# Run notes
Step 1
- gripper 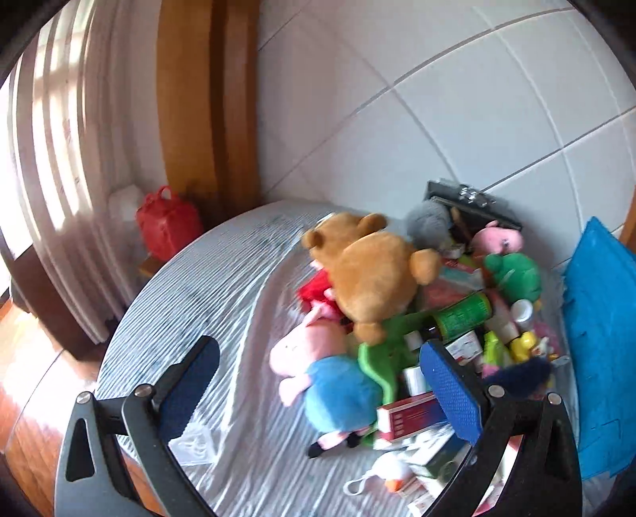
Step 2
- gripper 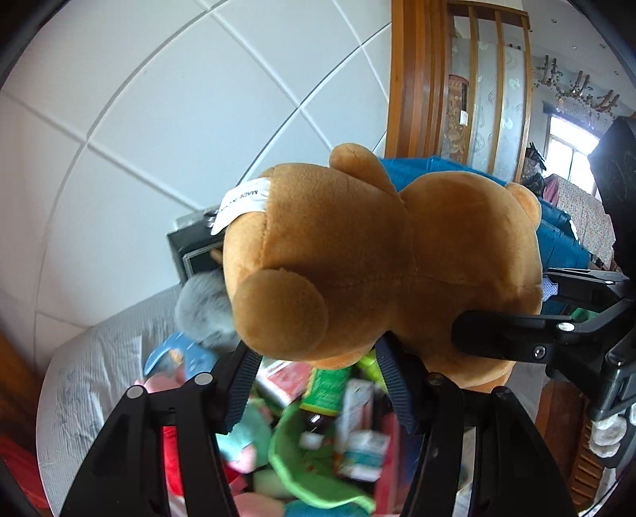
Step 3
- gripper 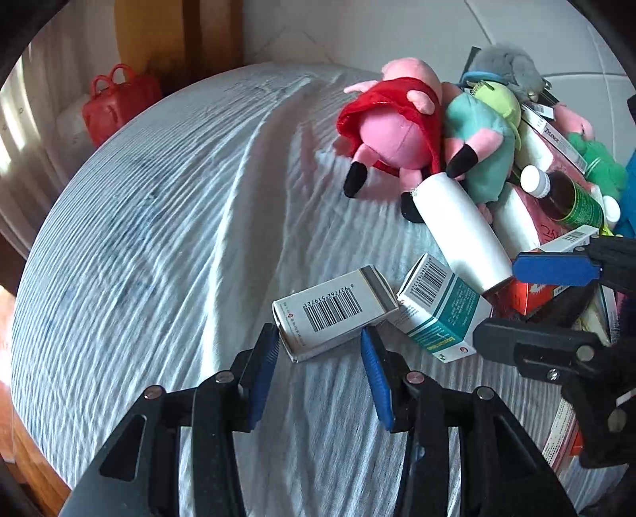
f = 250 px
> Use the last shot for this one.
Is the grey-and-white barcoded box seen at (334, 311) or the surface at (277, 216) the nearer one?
The grey-and-white barcoded box seen at (334, 311)
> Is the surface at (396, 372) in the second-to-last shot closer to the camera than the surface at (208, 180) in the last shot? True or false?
True
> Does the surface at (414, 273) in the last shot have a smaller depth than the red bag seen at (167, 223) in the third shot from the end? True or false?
True
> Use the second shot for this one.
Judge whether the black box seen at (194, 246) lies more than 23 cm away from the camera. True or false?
True
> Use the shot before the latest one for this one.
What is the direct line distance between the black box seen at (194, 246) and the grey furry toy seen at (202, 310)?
18.3 cm
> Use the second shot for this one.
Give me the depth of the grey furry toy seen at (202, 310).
30.5 cm
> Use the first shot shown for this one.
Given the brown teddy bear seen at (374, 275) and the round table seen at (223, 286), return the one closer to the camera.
The brown teddy bear
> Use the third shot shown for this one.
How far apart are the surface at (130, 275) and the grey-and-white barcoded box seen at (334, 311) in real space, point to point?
15.4 cm
